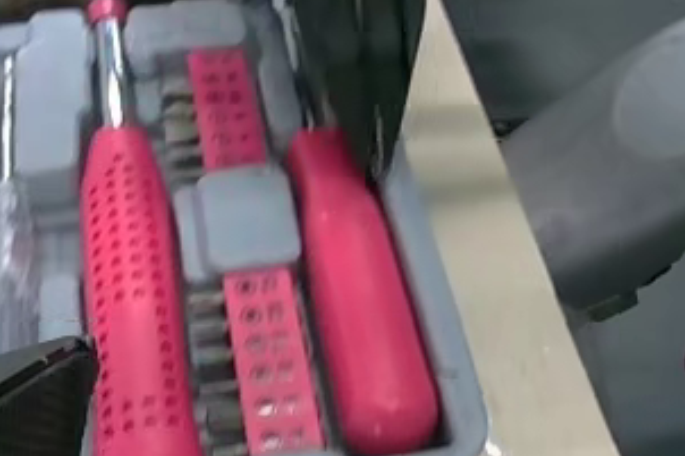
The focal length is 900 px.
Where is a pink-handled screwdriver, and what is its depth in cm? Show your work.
Position in the image: (352, 286)
Endpoints: (312, 301), (403, 279)
Size in the image = √((403 − 312)² + (301 − 279)²) = 94 px
Physical size ≈ 2.2 cm
Distance = focal length × physical size ÷ size in the image = 900 × 2.2 ÷ 94 = 21.1 cm
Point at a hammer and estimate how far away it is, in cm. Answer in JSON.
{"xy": [132, 309], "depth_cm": 20.5}
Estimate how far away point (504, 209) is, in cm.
24.8
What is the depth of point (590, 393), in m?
0.22
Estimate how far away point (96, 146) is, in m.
0.23
